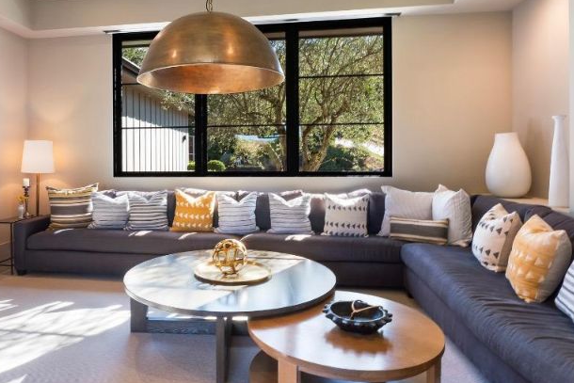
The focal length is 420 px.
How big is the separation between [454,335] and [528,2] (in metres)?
3.24

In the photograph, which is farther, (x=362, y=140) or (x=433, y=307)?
(x=362, y=140)

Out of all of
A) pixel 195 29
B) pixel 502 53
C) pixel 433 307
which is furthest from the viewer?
pixel 502 53

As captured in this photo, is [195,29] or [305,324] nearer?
[195,29]

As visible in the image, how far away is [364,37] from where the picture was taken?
4781 millimetres

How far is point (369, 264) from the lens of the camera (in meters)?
3.92

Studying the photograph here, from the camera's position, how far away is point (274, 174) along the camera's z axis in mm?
4842

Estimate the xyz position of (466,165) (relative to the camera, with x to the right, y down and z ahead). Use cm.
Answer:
(182, -31, 473)

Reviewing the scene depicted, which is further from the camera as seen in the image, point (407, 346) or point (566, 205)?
point (566, 205)

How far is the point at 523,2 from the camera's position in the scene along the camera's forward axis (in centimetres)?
427

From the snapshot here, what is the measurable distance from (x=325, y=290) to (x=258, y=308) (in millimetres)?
471

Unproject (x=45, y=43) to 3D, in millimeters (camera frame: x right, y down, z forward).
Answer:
(-3014, -1835, 4634)

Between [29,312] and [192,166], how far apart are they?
2.42m

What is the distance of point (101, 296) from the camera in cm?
348

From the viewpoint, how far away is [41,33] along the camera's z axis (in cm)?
440

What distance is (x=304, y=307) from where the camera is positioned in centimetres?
224

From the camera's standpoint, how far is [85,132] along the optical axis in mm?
4748

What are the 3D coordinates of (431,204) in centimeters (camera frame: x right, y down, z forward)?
(127, 10, 413)

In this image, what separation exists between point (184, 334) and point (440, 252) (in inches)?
80.5

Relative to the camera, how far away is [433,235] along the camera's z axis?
12.7 ft

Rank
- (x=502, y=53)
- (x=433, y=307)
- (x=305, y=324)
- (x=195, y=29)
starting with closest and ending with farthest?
(x=195, y=29) → (x=305, y=324) → (x=433, y=307) → (x=502, y=53)

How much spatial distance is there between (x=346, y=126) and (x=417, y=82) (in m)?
0.86

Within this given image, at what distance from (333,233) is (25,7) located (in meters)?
4.17
